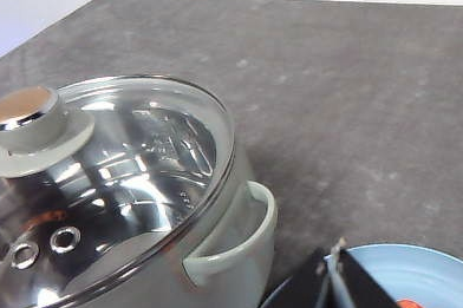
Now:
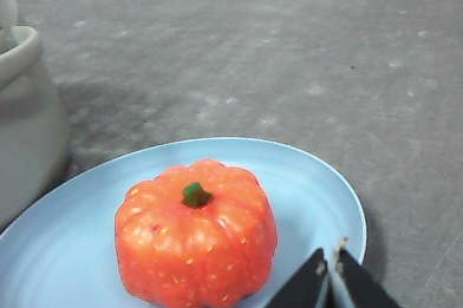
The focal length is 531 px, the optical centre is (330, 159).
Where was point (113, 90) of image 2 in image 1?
[287, 155]
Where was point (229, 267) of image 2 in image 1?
out of view
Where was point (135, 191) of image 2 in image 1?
out of view
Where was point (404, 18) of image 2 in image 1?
out of view
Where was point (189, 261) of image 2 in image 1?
out of view
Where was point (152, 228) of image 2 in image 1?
out of view
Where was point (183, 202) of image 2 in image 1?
out of view
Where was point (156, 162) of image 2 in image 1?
hidden
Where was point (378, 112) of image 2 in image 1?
out of view
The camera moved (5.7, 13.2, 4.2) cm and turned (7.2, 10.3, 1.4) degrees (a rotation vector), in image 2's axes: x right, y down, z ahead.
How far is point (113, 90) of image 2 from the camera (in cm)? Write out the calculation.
In image 1: (287, 155)
Lens distortion: small
With the camera's turn undone = (287, 155) rotated by (-7.2, -10.3, -1.4) degrees = (188, 225)
Shift in y = 225 − 90 = 135 px
Pixels from centre = 225 − 159 = 66 px
Depth = (focal length × move down − pixels from centre × move ahead) / shift = (531 × 13.2 − 66 × 4.2) / 135 = (7009.2 − 277.2) / 135 = 6732 / 135 = 49.9 cm
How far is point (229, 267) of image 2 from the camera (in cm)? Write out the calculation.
In image 1: out of view, so can't triangulate
Estimated depth ≈ 24.4 cm
